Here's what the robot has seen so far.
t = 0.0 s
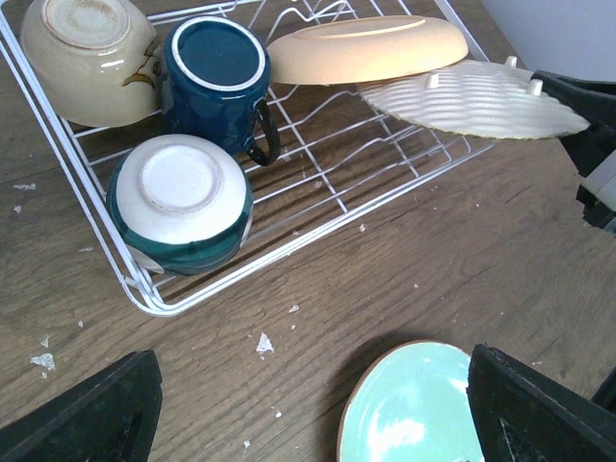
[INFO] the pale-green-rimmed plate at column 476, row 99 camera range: 0.253 m.
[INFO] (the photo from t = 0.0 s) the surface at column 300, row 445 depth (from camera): 0.314 m.
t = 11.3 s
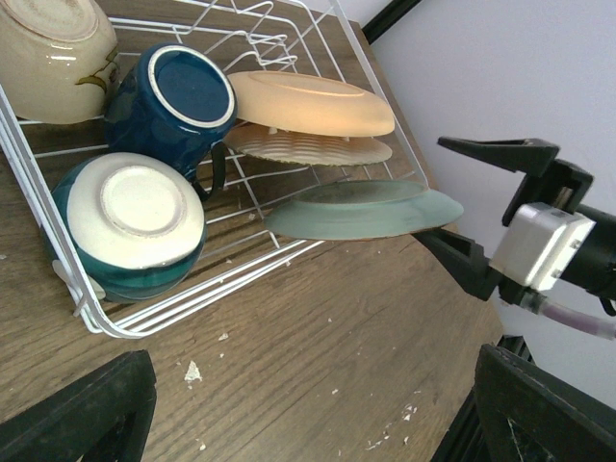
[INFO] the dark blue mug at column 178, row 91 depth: 0.281 m.
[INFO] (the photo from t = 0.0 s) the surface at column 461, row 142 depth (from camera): 0.509 m.
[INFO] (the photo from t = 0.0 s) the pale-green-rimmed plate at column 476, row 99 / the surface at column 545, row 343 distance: 0.338 m.
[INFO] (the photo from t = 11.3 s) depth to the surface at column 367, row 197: 0.338 m.
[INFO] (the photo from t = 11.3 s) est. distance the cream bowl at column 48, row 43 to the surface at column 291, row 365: 0.338 m.
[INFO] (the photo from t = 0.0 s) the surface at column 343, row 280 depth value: 0.378 m.
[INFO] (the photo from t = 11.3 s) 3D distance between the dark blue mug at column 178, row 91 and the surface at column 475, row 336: 0.620 m.
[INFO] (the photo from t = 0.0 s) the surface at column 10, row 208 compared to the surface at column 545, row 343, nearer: The surface at column 10, row 208.
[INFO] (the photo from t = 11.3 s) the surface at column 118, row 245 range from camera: 0.245 m.
